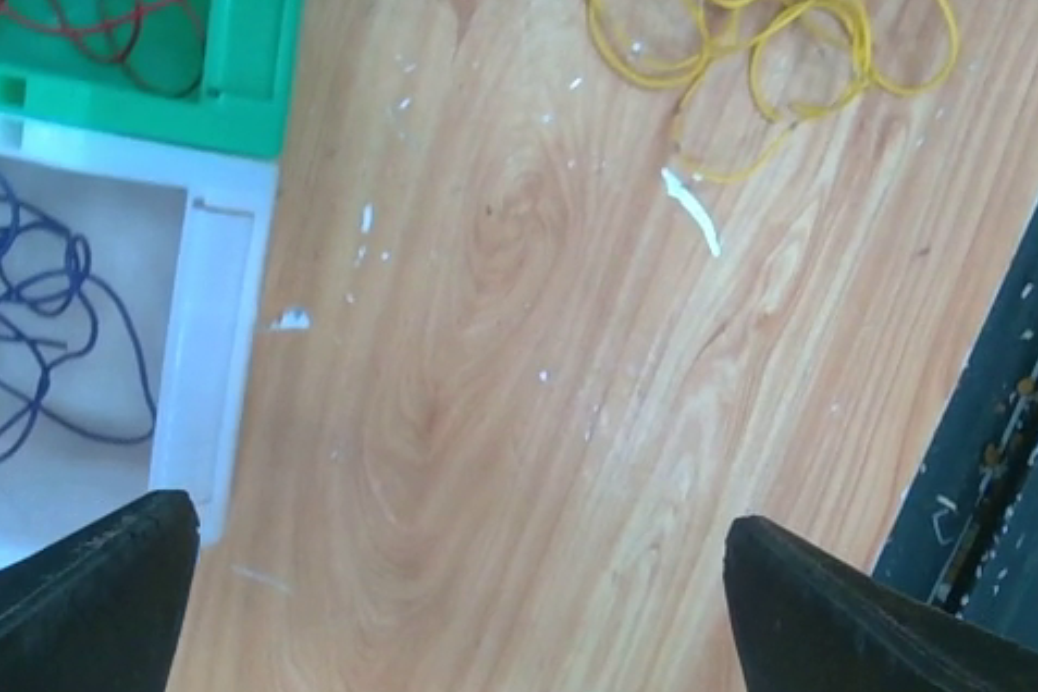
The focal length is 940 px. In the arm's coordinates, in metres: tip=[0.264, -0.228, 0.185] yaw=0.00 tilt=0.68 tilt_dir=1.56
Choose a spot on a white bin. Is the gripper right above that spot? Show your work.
White bin: at (218, 307)
Spot straight below the gripper: (458, 358)
Offset right in the image ≈ -0.070 m
Offset up in the image ≈ 0.019 m
Image right, in the arm's axes = (cos(yaw), sin(yaw)) = (cos(0.00), sin(0.00)) = (1.000, 0.000)
Image up, in the arm's axes = (-sin(yaw), cos(yaw)) = (0.000, 1.000)
Move = offset right · image right + offset up · image up = -0.070 · (1.000, 0.000) + 0.019 · (0.000, 1.000) = (-0.070, 0.019) m
New position = tip + move = (0.264, -0.228) + (-0.070, 0.019) = (0.194, -0.209) m
Distance to move = √((-0.070)² + 0.019²) = 0.073 m
Lined up (within 0.02 m)? 0.073 ≥ 0.02, so no
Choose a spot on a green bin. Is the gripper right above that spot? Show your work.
Green bin: at (262, 3)
Spot straight below the gripper: (458, 358)
Offset right in the image ≈ -0.055 m
Offset up in the image ≈ 0.103 m
Image right, in the arm's axes = (cos(yaw), sin(yaw)) = (cos(0.00), sin(0.00)) = (1.000, 0.000)
Image up, in the arm's axes = (-sin(yaw), cos(yaw)) = (0.000, 1.000)
Move = offset right · image right + offset up · image up = -0.055 · (1.000, 0.000) + 0.103 · (0.000, 1.000) = (-0.055, 0.103) m
New position = tip + move = (0.264, -0.228) + (-0.055, 0.103) = (0.209, -0.125) m
Distance to move = √((-0.055)² + 0.103²) = 0.117 m
Lined up (within 0.02 m)? 0.117 ≥ 0.02, so no
